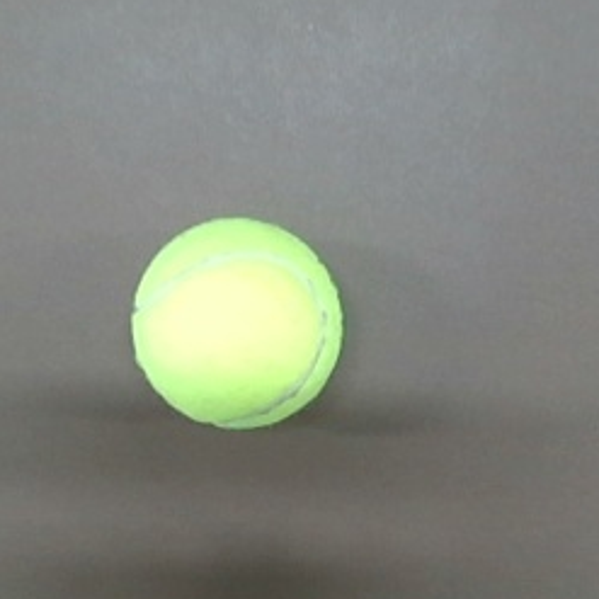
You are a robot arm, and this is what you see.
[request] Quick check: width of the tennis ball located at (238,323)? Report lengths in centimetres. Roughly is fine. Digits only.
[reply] 6
